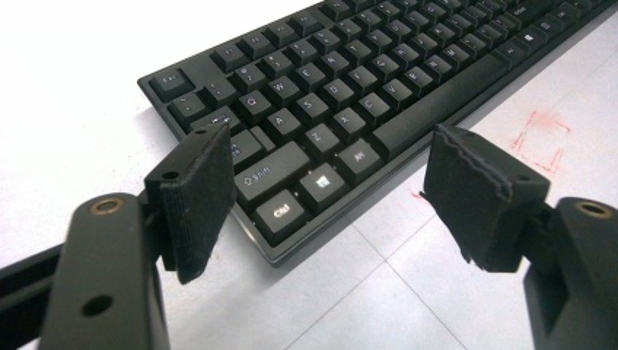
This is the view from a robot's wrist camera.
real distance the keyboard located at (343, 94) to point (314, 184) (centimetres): 5.9
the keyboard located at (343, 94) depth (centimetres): 17.4
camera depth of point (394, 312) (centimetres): 13.6
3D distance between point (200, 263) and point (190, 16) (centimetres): 21.4
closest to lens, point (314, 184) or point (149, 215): point (149, 215)
